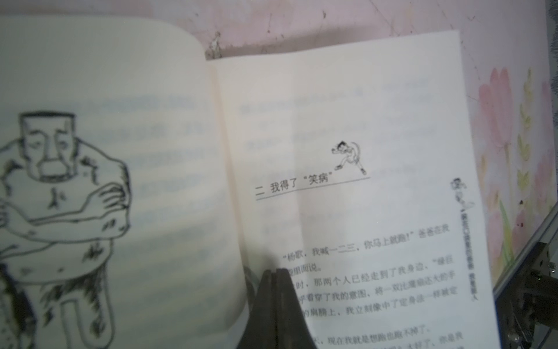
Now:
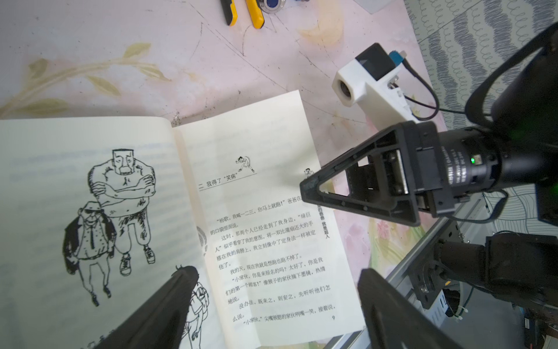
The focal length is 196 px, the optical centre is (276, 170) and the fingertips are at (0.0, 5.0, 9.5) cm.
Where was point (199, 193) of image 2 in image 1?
[254, 204]
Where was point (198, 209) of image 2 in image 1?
[250, 234]
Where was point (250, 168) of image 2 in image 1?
[359, 166]
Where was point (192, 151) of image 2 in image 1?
[248, 119]
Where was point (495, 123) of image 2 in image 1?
out of view
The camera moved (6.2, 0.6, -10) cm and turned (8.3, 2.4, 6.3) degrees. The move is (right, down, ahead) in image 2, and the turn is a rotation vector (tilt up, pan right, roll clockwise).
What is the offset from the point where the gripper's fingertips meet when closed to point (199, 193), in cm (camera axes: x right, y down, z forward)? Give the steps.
Match in image 1: (254, 204)
Lens distortion: small
Corrected for the turn = (254, 204) rotated by (-8.3, -2.4, -6.3) degrees = (250, 237)
Parallax in x = 250 − 199 = 51 px
Pixels from centre = 250 − 276 = -26 px
Depth = (focal length × move right − pixels from centre × move ahead) / parallax = (196 × 6.2 − (-26) × (-10)) / 51 = (1215.2 − 260) / 51 = 955.2 / 51 = 18.7 cm
Right of the camera = (x − centre x) × depth / focal length = (199 − 276) × 18.7 / 196 = -7.3 cm
Down from the camera = (y − centre y) × depth / focal length = (193 − 170) × 18.7 / 196 = 2.2 cm
Offset = (right, down, depth) − fingertips = (-7.3, 2.2, 18.7) − (0.0, 5.0, 9.5) = (-7.3, -2.8, 9.2) cm
Is that point where the fingertips would close? no
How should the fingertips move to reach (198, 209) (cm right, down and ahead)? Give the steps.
Match in image 1: (250, 234)
Lens distortion: small
Corrected for the turn = (250, 234) rotated by (-8.3, -2.4, -6.3) degrees = (249, 271)
Parallax in y = 271 − 209 = 62 px
Pixels from centre = 271 − 170 = 101 px
Depth = (focal length × move down − pixels from centre × move ahead) / parallax = (196 × 0.6 − 101 × (-10)) / 62 = (117.6 − (-1010)) / 62 = 1127.6 / 62 = 18.2 cm
Right of the camera ≈ -7.2 cm
Down from the camera ≈ 3.4 cm
Offset = (right, down, depth) − fingertips = (-7.2, 3.4, 18.2) − (0.0, 5.0, 9.5) = (-7.2, -1.6, 8.7) cm
Is that point where the fingertips would close? no
